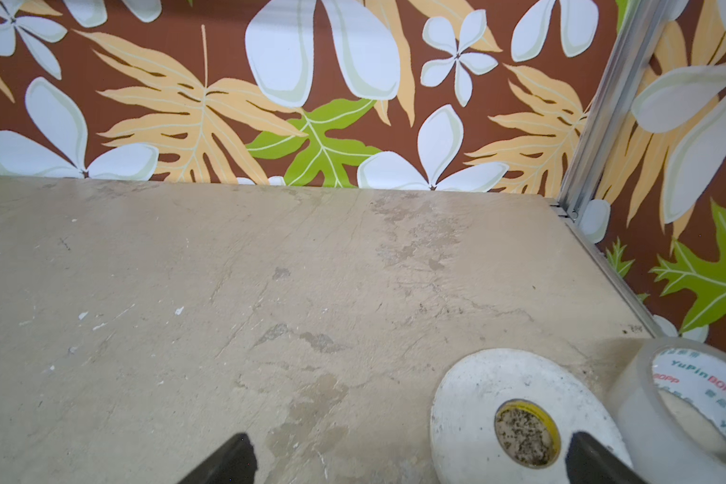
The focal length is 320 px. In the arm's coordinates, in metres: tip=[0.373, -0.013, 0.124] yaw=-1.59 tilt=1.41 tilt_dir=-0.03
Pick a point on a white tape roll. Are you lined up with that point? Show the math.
White tape roll: pixel (511, 445)
Going straight down, the gripper lands: below the picture
Gap right in the picture: about 0.069 m
Gap up in the picture: about 0.054 m
Picture right, in the arm's axes = (cos(yaw), sin(yaw)) = (cos(-1.59), sin(-1.59)) = (-0.019, -1.000)
Picture up, in the arm's axes = (-sin(yaw), cos(yaw)) = (1.000, -0.019)
Move = gap right * picture right + gap up * picture up = 0.069 * (-0.019, -1.000) + 0.054 * (1.000, -0.019) = (0.053, -0.070) m
New position = tip + move = (0.373, -0.013) + (0.053, -0.070) = (0.426, -0.083) m
Length of the move = sqrt(0.053^2 + (-0.070)^2) = 0.088 m
Lined up (within 0.02 m)? 0.088 >= 0.02, so no
